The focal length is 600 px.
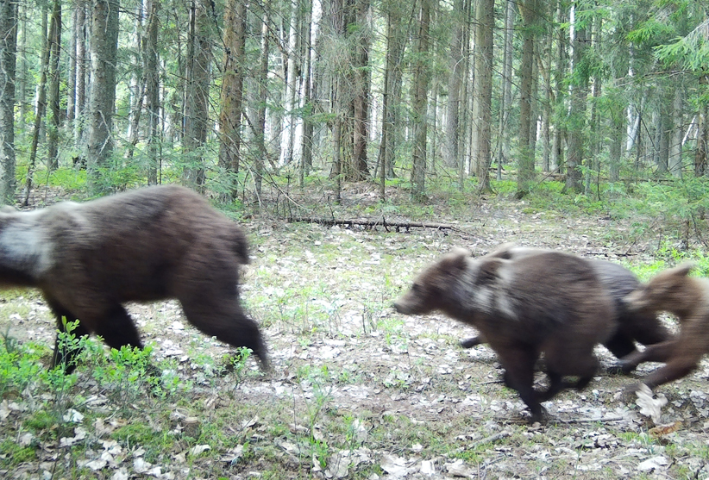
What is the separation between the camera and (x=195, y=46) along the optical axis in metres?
12.7

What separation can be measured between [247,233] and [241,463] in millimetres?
8930

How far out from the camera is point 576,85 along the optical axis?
18.4 m

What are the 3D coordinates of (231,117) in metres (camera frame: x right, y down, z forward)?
(-2.91, -2.90, 14.29)

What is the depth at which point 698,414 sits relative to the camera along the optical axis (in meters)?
5.76

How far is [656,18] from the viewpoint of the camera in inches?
567

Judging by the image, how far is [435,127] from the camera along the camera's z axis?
16881mm

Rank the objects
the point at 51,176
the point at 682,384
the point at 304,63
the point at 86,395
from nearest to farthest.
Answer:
the point at 86,395, the point at 682,384, the point at 51,176, the point at 304,63

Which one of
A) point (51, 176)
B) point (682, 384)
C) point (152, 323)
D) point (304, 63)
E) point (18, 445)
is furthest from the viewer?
point (304, 63)

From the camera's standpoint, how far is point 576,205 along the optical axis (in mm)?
18879

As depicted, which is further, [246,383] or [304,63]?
[304,63]

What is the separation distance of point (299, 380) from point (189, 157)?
662 cm

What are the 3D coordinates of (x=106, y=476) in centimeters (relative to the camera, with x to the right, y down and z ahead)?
(-178, 170, 426)

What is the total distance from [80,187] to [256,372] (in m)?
7.95

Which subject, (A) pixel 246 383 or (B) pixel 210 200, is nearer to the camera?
(A) pixel 246 383

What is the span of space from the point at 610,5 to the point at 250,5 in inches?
363

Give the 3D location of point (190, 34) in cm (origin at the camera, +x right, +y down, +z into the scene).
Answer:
(-335, -420, 1236)

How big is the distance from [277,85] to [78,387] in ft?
32.3

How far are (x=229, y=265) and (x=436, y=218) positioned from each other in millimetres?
10895

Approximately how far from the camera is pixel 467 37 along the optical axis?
66.7 feet

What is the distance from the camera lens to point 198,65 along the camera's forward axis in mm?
13624

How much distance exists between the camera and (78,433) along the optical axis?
4.68 m

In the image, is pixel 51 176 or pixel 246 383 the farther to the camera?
pixel 51 176
